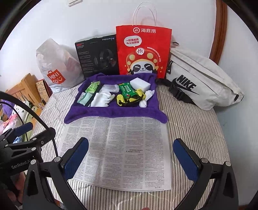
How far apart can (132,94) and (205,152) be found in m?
0.345

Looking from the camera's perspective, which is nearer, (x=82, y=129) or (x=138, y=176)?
(x=138, y=176)

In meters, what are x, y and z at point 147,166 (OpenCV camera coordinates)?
(0.045, 0.156, 0.242)

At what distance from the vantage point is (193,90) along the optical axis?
1.145ft

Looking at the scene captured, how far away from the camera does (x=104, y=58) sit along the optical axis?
1.379 ft

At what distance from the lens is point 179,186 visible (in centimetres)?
18.9

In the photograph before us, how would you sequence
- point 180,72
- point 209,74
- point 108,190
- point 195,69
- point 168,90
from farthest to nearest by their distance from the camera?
point 168,90 → point 180,72 → point 195,69 → point 209,74 → point 108,190

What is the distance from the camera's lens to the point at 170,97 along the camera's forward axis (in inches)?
16.35

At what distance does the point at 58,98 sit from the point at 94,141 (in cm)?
36.5

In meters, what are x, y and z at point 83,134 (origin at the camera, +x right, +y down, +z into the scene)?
(-0.168, 0.085, 0.314)

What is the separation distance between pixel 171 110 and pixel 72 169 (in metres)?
0.376

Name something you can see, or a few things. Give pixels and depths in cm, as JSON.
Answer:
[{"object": "white glove", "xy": [101, 99], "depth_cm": 37.9}, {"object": "green packet", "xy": [126, 91], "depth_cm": 40.6}, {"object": "white sponge block", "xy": [139, 84], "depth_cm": 41.8}, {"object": "purple towel", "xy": [112, 111], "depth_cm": 34.0}, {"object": "newspaper", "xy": [119, 152], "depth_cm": 27.3}]

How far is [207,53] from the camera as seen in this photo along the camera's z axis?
1.341 feet

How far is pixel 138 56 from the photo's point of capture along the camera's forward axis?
0.396 meters

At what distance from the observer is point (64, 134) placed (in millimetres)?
311

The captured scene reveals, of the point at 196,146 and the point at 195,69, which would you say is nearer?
the point at 196,146

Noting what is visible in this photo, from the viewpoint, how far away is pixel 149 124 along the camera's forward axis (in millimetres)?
332

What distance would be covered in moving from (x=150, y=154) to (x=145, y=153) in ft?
0.048
